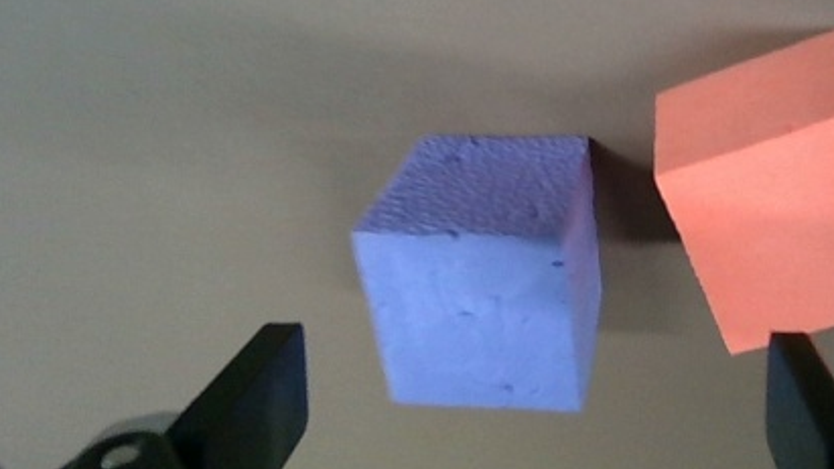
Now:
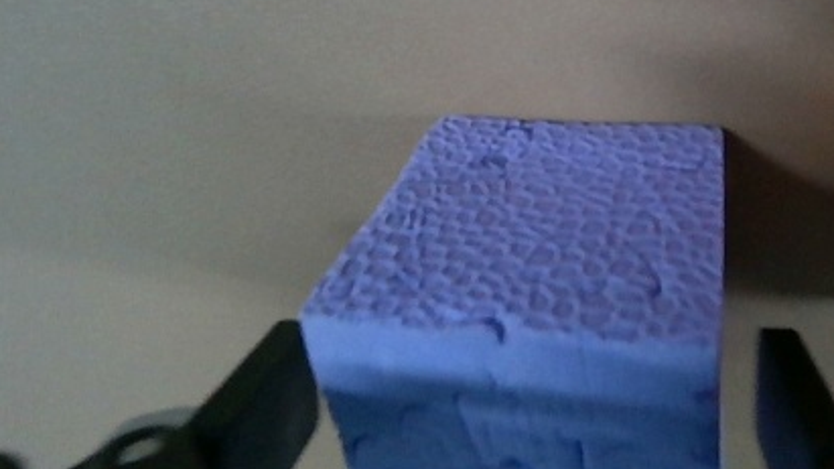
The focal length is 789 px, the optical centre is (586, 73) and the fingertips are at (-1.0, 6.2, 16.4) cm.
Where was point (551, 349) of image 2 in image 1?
[481, 243]
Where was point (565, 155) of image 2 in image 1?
[495, 154]
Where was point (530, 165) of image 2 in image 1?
[475, 160]
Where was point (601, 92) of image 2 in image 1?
[517, 118]
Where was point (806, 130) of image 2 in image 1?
[638, 138]
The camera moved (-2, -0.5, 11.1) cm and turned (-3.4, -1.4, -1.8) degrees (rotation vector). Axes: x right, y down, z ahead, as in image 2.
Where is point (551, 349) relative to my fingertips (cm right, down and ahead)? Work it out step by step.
Same point in image 1: (481, 243)
Lens distortion: small
Without the rotation = (481, 243) rotated by (3.4, 1.4, 1.8) degrees = (497, 191)
Parallax in y = 191 - 349 = -158 px
Pixels from centre = 191 - 73 = 118 px
Depth = (focal length * move down - pixels from centre * move ahead) / parallax = (789 * (-0.5) - 118 * 11.1) / (-158) = (-394.5 - 1309.8) / (-158) = -1704.3 / (-158) = 10.8 cm
Right of the camera = (x - centre x) * depth / focal length = (551 - 586) * 10.8 / 789 = -0.5 cm
Down from the camera = (y - centre y) * depth / focal length = (349 - 73) * 10.8 / 789 = 3.8 cm
From the fingertips = (right, down, depth) - fingertips = (-0.5, 3.8, 10.8) - (-1.0, 6.2, 16.4) = (0.5, -2.4, -5.6) cm
Is that point where the fingertips would close? no
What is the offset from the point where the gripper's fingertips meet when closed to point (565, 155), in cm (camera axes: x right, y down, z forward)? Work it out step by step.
Same point in image 1: (495, 154)
Lens distortion: small
Without the rotation = (495, 154) rotated by (3.4, 1.4, 1.8) degrees = (513, 104)
Parallax in x = 513 - 565 = -52 px
Pixels from centre = 513 - 586 = -73 px
Depth = (focal length * move right - pixels from centre * move ahead) / parallax = (789 * (-2) - (-73) * 11.1) / (-52) = (-1578 - (-810.3)) / (-52) = -767.7 / (-52) = 14.8 cm
Right of the camera = (x - centre x) * depth / focal length = (565 - 586) * 14.8 / 789 = -0.4 cm
Down from the camera = (y - centre y) * depth / focal length = (155 - 73) * 14.8 / 789 = 1.5 cm
From the fingertips = (right, down, depth) - fingertips = (-0.4, 1.5, 14.8) - (-1.0, 6.2, 16.4) = (0.6, -4.7, -1.6) cm
Is that point where the fingertips would close? no
